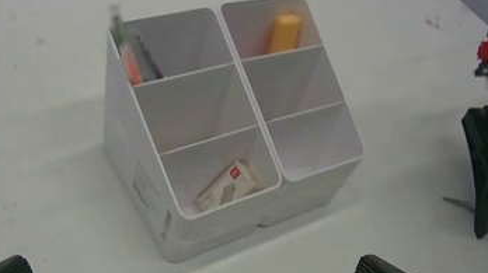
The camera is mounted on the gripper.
### Let's figure out how wide the white six-compartment organizer is. [centimetres]
21.4

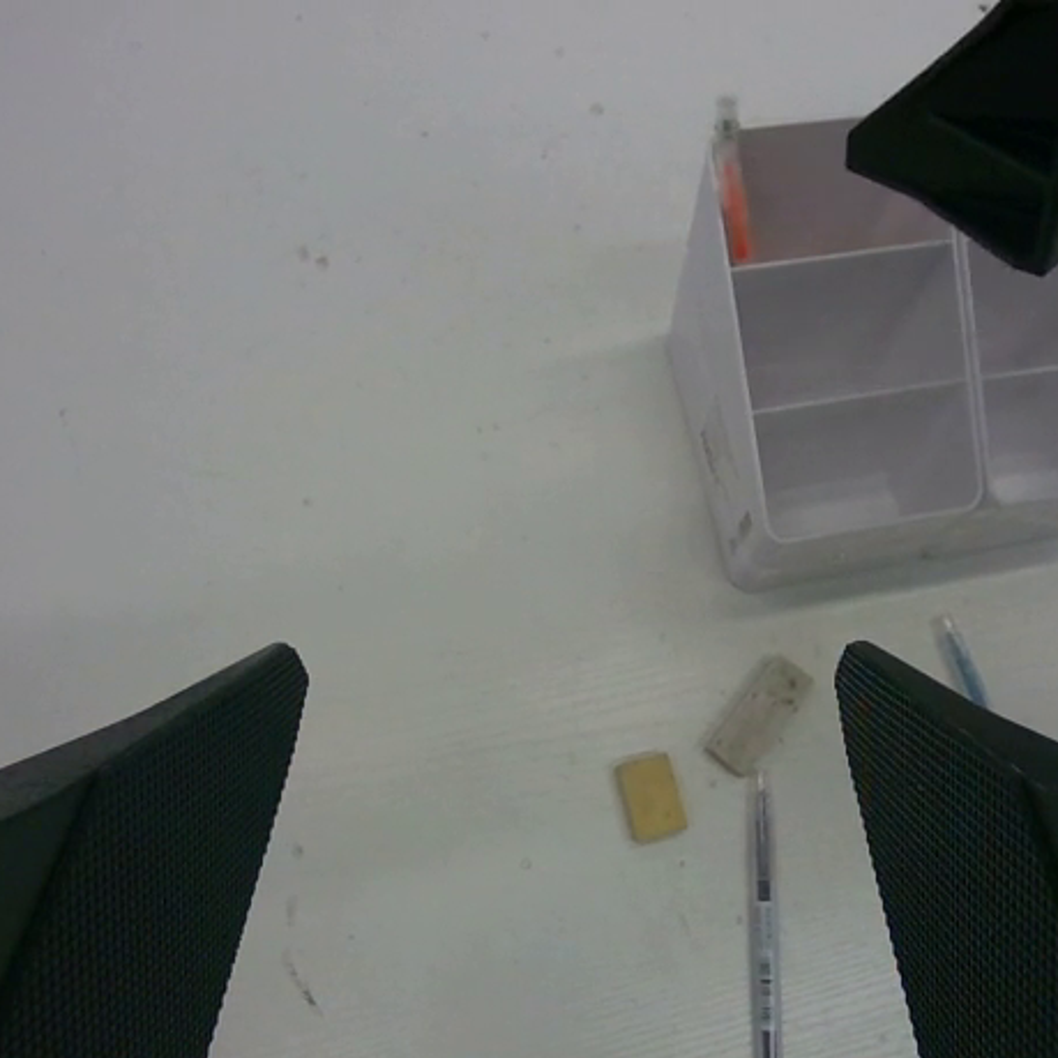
### Let's figure out how wide the pale grey eraser at pixel (775, 690) is. [centimetres]
2.4

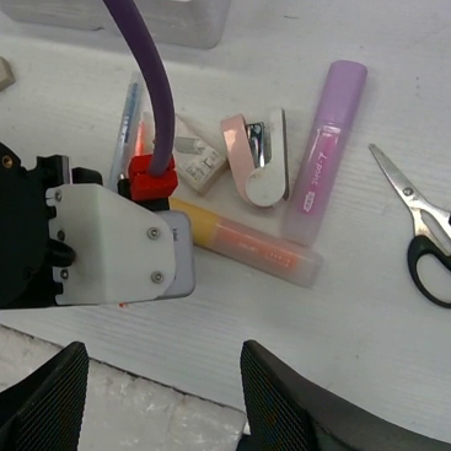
### Let's figure out how wide the pink marker is. [centimetres]
2.2

